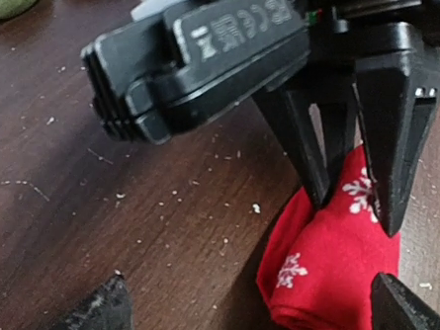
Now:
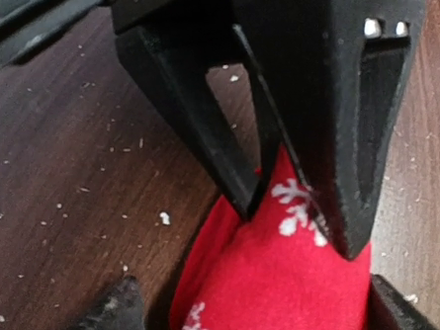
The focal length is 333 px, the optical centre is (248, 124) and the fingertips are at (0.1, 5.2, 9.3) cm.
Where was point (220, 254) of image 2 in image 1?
[301, 228]
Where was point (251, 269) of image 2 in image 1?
[331, 233]
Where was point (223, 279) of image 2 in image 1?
[312, 239]
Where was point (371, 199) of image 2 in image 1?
[404, 197]
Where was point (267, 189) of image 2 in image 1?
[338, 187]
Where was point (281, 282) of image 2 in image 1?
[350, 241]
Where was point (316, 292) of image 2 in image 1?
[371, 250]
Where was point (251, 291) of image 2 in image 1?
[331, 246]
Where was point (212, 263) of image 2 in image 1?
[295, 234]
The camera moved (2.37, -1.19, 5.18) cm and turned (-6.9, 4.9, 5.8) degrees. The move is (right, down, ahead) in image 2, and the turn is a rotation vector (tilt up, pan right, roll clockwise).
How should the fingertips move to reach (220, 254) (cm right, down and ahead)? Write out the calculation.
Same point in image 1: (301, 228)
Lens distortion: small
With the camera's turn undone = (301, 228) rotated by (6.9, -4.9, -5.8) degrees = (279, 180)
Shift in y = 180 − 254 = -74 px
Pixels from centre = 180 − 124 = 56 px
Depth = (focal length × move down − pixels from centre × move ahead) / shift = (333 × (-1.19) − 56 × 5.18) / (-74) = (-396.27 − 290.08) / (-74) = -686.35 / (-74) = 9.3 cm
Right of the camera ≈ -0.8 cm
Down from the camera ≈ 3.8 cm
Offset = (right, down, depth) − fingertips = (-0.8, 3.8, 9.3) − (0.1, 5.2, 9.3) = (-0.9, -1.4, 0.0) cm
Between the fingers? maybe
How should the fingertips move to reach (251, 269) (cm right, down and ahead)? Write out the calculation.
Same point in image 1: (331, 233)
Lens distortion: large, but it mostly cancels out here
With the camera's turn undone = (331, 233) rotated by (6.9, -4.9, -5.8) degrees = (307, 182)
Shift in y = 182 − 269 = -87 px
Pixels from centre = 182 − 124 = 58 px
Depth = (focal length × move down − pixels from centre × move ahead) / shift = (333 × (-1.19) − 58 × 5.18) / (-87) = (-396.27 − 300.44) / (-87) = -696.71 / (-87) = 8.0 cm
Right of the camera ≈ 0.1 cm
Down from the camera ≈ 3.7 cm
Offset = (right, down, depth) − fingertips = (0.1, 3.7, 8.0) − (0.1, 5.2, 9.3) = (0.0, -1.5, -1.3) cm
Between the fingers? no
